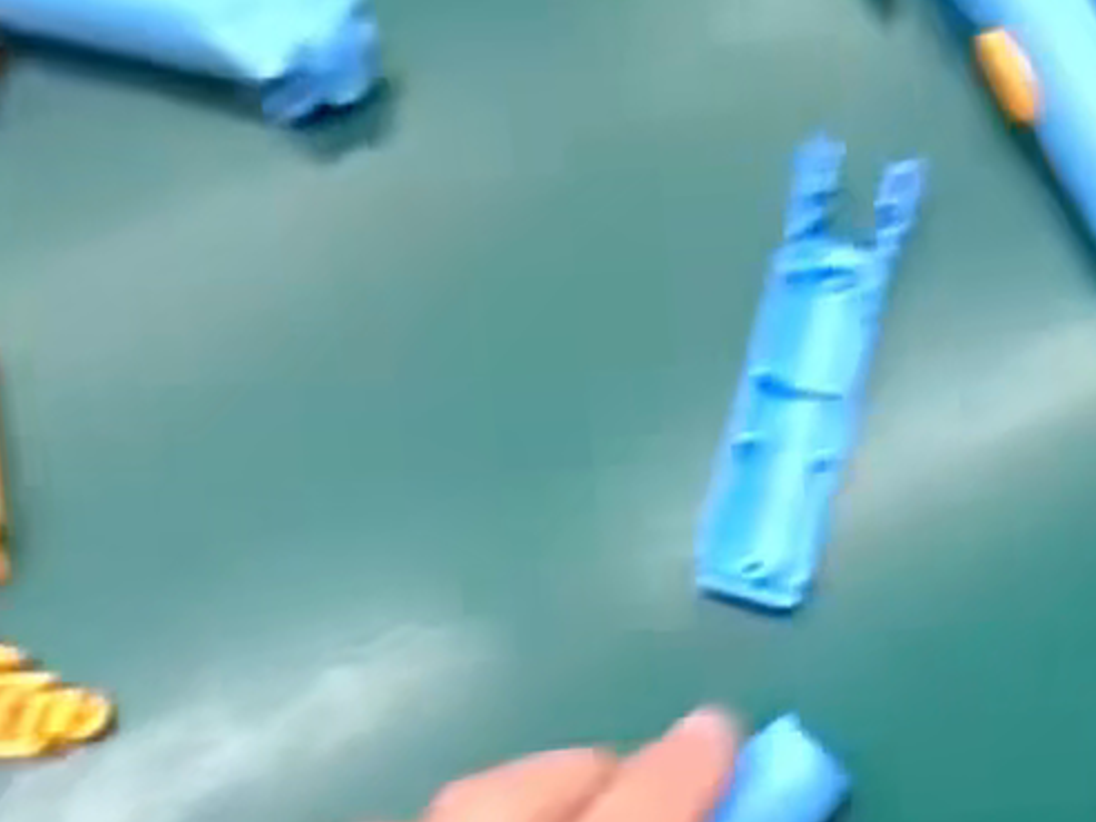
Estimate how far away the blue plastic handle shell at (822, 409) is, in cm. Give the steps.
Endpoints: (837, 146), (710, 599)
Actual span ≈ 7.8 cm
Span in pixels = √((837 - 710)² + (599 - 146)²) = 470 px
Focal length ≈ 1780 px
Distance = focal length × actual span / span in pixels = 1780 × 7.8 / 470 = 29.5 cm
